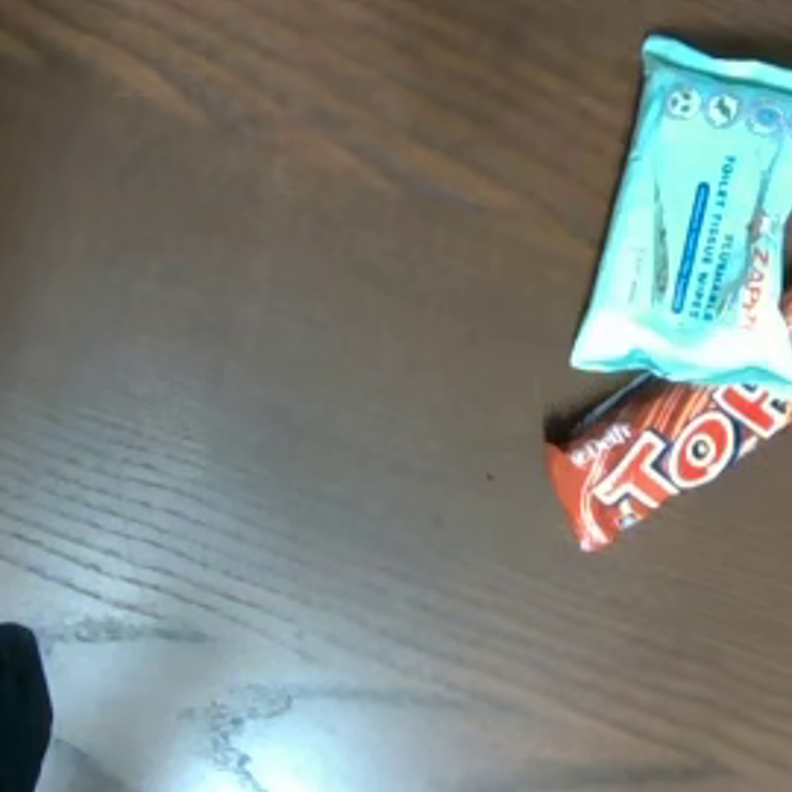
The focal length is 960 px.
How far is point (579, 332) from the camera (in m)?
0.380
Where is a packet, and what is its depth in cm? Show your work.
Location: (743, 121)
Opposite edges: (684, 380), (759, 63)
Apparent size = √((759 - 684)² + (380 - 63)²) = 326 px
Real size ≈ 12.4 cm
Distance = focal length × real size / apparent size = 960 × 12.4 / 326 = 36.5 cm
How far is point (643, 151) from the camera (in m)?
0.352
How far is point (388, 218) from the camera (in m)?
0.363
